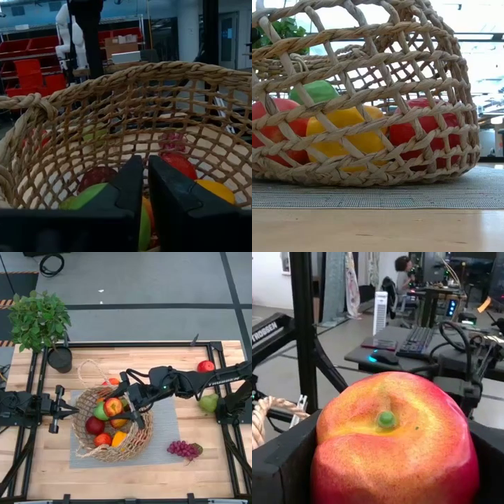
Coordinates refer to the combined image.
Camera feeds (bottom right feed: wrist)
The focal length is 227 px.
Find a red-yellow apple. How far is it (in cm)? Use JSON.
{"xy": [393, 445], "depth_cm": 7.1}
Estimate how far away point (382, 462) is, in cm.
6.7
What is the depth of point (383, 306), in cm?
296.4
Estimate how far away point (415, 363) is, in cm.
90.8
